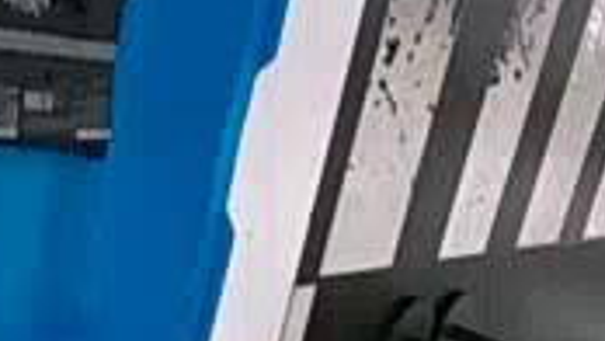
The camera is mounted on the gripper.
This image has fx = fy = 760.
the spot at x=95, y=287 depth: 41 cm.
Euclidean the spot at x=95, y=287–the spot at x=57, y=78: 13 cm.
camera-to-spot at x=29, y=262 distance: 38 cm.
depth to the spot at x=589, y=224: 405 cm.
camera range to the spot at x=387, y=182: 224 cm.
